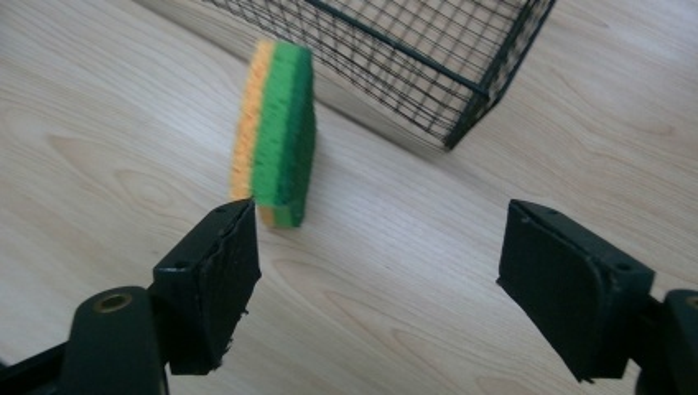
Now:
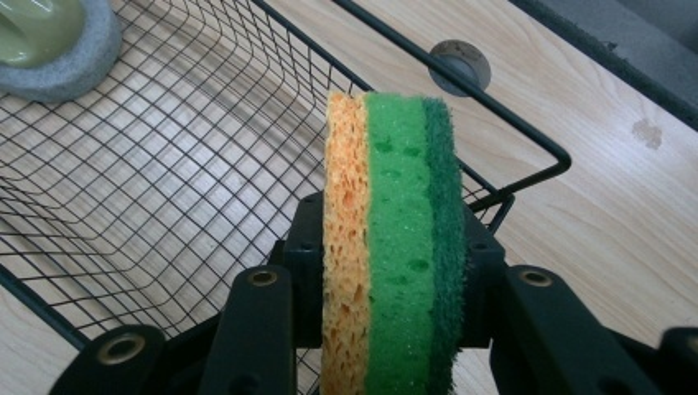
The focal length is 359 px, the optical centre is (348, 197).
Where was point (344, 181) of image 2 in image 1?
moved
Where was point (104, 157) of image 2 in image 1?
out of view
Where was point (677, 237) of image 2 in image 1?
out of view
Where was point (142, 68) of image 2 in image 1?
out of view
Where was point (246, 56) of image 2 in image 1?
out of view
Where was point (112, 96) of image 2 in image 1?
out of view
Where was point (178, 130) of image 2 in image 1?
out of view
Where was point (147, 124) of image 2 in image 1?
out of view
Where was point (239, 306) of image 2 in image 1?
on the gripper
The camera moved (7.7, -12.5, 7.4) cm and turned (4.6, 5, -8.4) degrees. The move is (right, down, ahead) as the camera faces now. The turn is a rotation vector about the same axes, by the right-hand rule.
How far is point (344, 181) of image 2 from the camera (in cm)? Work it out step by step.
Match in image 1: it moved, so can't triangulate
Depth by eye ≈ 7.2 cm
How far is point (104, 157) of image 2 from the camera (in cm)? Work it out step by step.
Match in image 1: out of view, so can't triangulate
Depth by eye ≈ 20.8 cm
